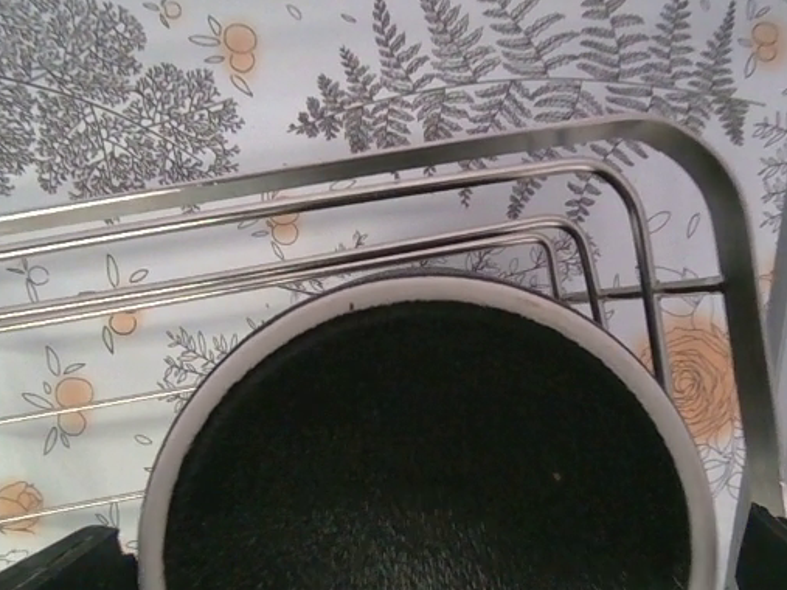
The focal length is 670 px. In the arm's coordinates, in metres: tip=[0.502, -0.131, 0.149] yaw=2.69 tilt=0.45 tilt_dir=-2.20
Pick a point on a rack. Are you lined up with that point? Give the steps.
Rack: at (466, 152)
Spot straight below the gripper: (452, 557)
Error right in the image ≈ 0.015 m
Error up in the image ≈ 0.093 m
Image right, in the arm's axes = (cos(yaw), sin(yaw)) = (cos(2.69), sin(2.69)) = (-0.900, 0.436)
Image up, in the arm's axes = (-sin(yaw), cos(yaw)) = (-0.436, -0.900)
Move = error right × image right + error up × image up = 0.015 × (-0.900, 0.436) + 0.093 × (-0.436, -0.900) = (-0.054, -0.077) m
Target = tip + move = (0.502, -0.131) + (-0.054, -0.077) = (0.448, -0.208) m
Distance to move = √((-0.054)² + (-0.077)²) = 0.094 m
Lined up (within 0.02 m)? 0.094 ≥ 0.02, so no
